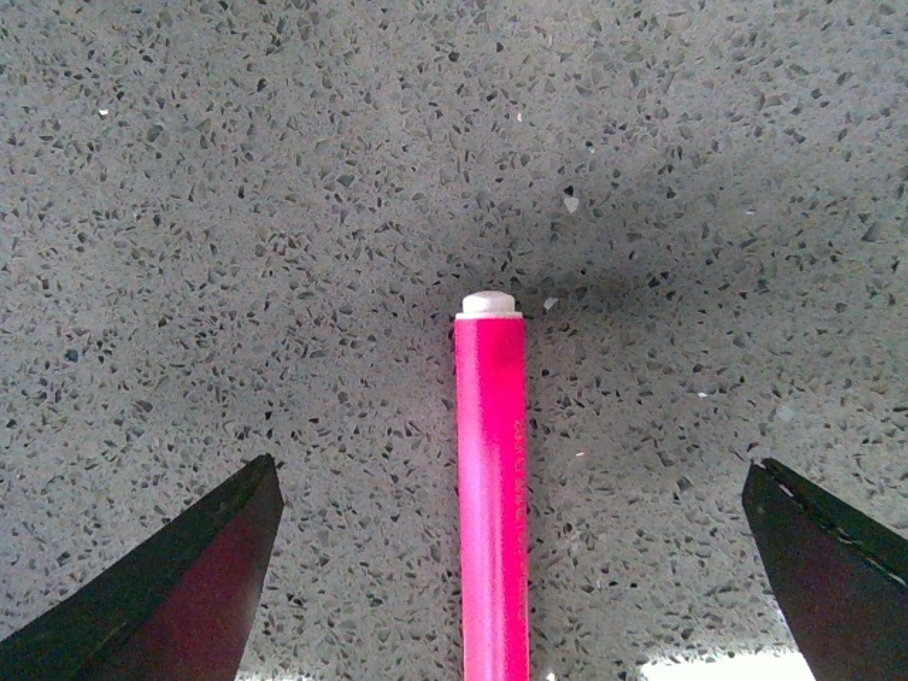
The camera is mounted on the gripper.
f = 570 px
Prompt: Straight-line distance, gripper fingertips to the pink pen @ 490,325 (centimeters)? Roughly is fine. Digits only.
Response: 3

